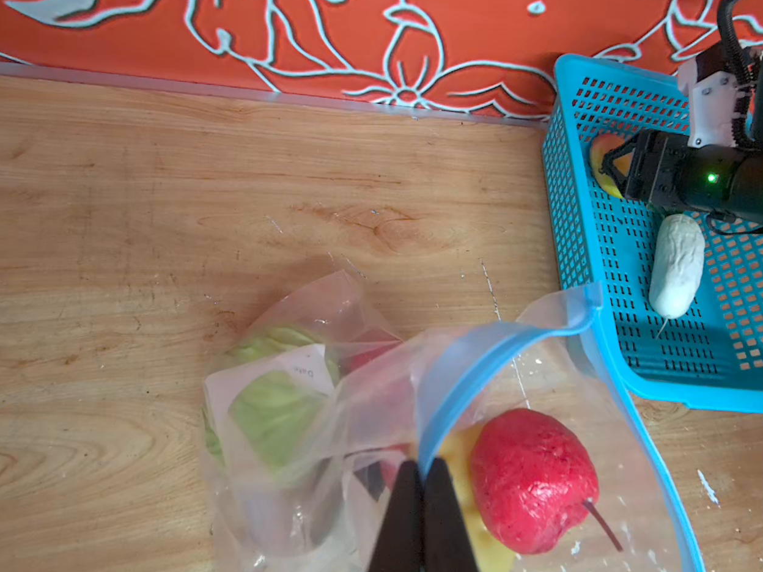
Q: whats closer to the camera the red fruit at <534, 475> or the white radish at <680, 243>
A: Of the white radish at <680, 243> and the red fruit at <534, 475>, the one nearer the lens is the red fruit.
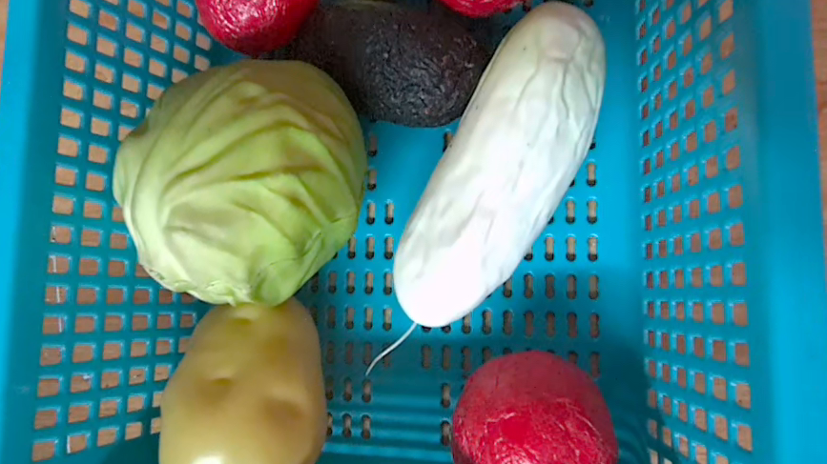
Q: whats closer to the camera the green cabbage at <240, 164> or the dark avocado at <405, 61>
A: Of the dark avocado at <405, 61> and the green cabbage at <240, 164>, the one nearer the lens is the green cabbage.
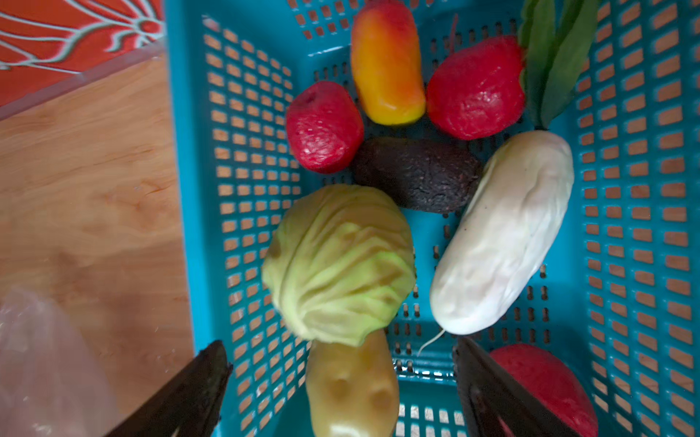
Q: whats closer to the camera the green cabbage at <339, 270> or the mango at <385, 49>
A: Of the mango at <385, 49> and the green cabbage at <339, 270>, the one nearer the lens is the green cabbage.
